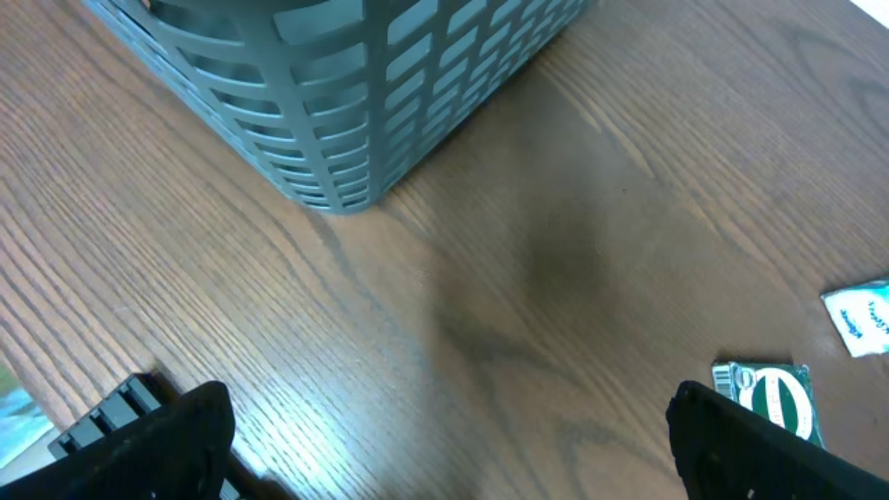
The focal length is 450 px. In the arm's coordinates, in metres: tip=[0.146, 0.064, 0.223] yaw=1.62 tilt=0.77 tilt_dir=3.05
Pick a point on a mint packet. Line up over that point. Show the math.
Mint packet: at (856, 304)
Where the gripper would land: (401, 398)
Error right in the image: about 0.359 m
Error up in the image: about 0.072 m
Image right, in the arm's axes = (cos(yaw), sin(yaw)) = (cos(1.62), sin(1.62)) = (-0.049, 0.999)
Image up, in the arm's axes = (-sin(yaw), cos(yaw)) = (-0.999, -0.049)
Move = error right * image right + error up * image up = 0.359 * (-0.049, 0.999) + 0.072 * (-0.999, -0.049) = (-0.090, 0.355) m
New position = tip + move = (0.146, 0.064) + (-0.090, 0.355) = (0.056, 0.419) m
Distance to move = sqrt((-0.090)^2 + 0.355^2) = 0.366 m
Lined up before the move (within 0.02 m)? 0.366 >= 0.02, so no
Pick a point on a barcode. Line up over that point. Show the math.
Barcode: at (720, 370)
Where the gripper would land: (401, 398)
Error right in the image: about 0.239 m
Error up in the image: about 0.021 m
Image right, in the arm's axes = (cos(yaw), sin(yaw)) = (cos(1.62), sin(1.62)) = (-0.049, 0.999)
Image up, in the arm's axes = (-sin(yaw), cos(yaw)) = (-0.999, -0.049)
Move = error right * image right + error up * image up = 0.239 * (-0.049, 0.999) + 0.021 * (-0.999, -0.049) = (-0.033, 0.238) m
New position = tip + move = (0.146, 0.064) + (-0.033, 0.238) = (0.113, 0.302) m
Distance to move = sqrt((-0.033)^2 + 0.238^2) = 0.240 m
Lined up before the move (within 0.02 m)? 0.240 >= 0.02, so no
